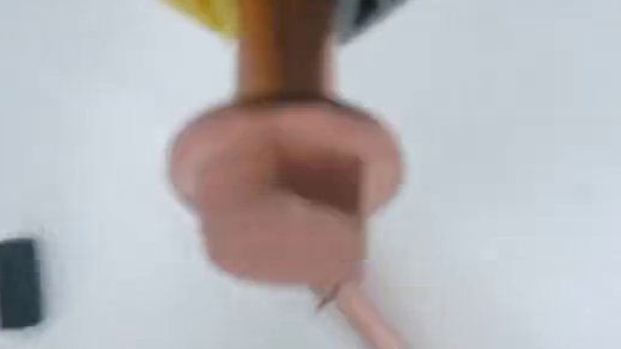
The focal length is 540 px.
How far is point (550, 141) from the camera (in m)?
0.405
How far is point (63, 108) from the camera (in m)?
0.332
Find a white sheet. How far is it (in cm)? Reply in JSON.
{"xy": [545, 159], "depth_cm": 40.5}
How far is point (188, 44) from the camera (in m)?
0.370
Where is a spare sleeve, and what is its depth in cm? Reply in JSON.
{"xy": [16, 281], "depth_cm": 30.0}
